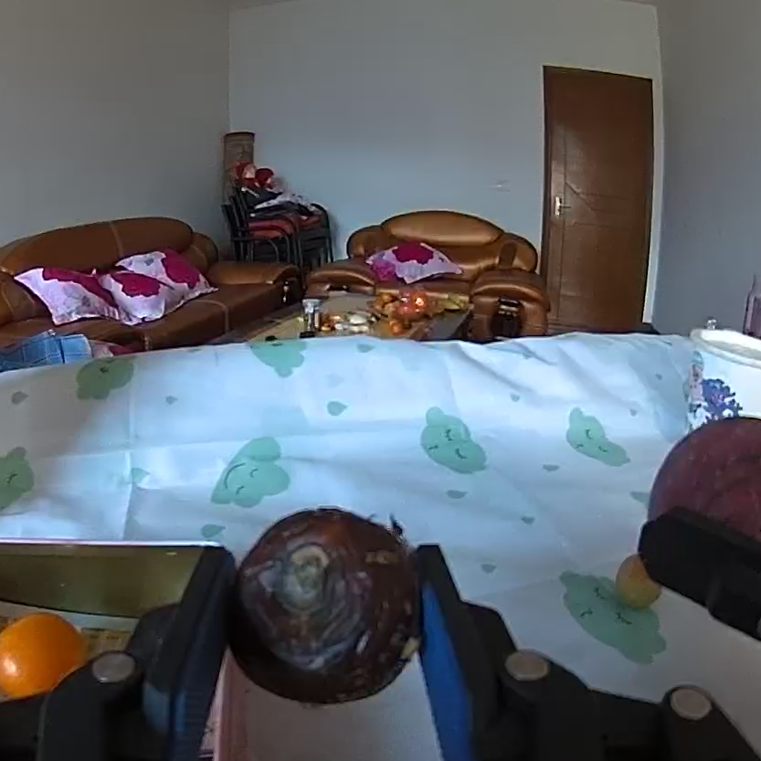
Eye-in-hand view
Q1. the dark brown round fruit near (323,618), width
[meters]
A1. 0.035 m

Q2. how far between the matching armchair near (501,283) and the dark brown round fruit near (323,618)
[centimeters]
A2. 346.1 cm

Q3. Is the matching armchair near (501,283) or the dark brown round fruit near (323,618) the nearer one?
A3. The dark brown round fruit

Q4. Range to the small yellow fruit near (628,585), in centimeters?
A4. 23.1 cm

